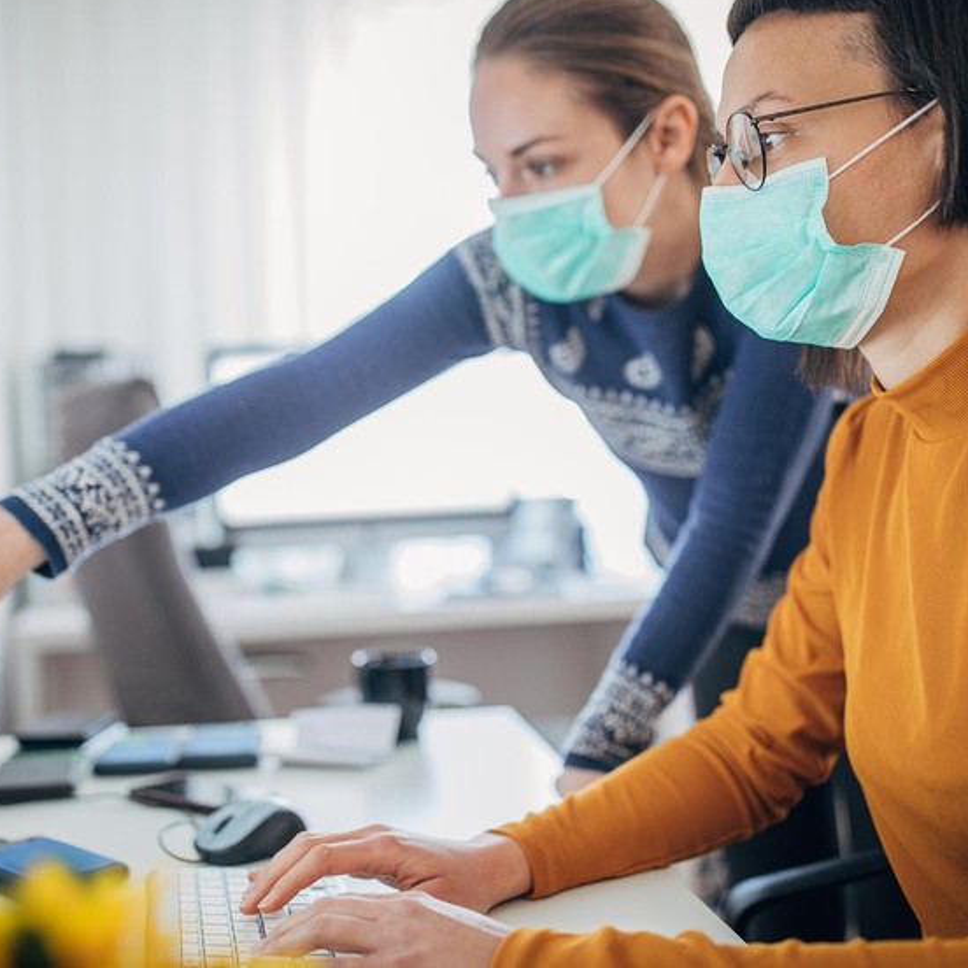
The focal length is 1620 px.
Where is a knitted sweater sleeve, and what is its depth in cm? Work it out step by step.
Pixel: (251, 418)
Edges: (30, 530), (479, 306)
Apparent size = √((479 - 30)² + (530 - 306)²) = 502 px
Real size ≈ 36.1 cm
Distance from the camera = focal length × real size / apparent size = 1620 × 36.1 / 502 = 116.5 cm
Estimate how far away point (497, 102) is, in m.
1.228
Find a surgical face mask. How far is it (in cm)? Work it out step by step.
Pixel: (798, 256)
Edges: (700, 216), (889, 293)
Apparent size = √((889 - 700)² + (293 - 216)²) = 204 px
Real size ≈ 12.0 cm
Distance from the camera = focal length × real size / apparent size = 1620 × 12.0 / 204 = 95.3 cm
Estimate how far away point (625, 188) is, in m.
1.248
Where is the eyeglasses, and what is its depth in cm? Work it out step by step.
Pixel: (753, 139)
Edges: (709, 163), (918, 90)
Apparent size = √((918 - 709)² + (163 - 90)²) = 221 px
Real size ≈ 13.1 cm
Distance from the camera = focal length × real size / apparent size = 1620 × 13.1 / 221 = 96.0 cm
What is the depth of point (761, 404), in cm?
115.6
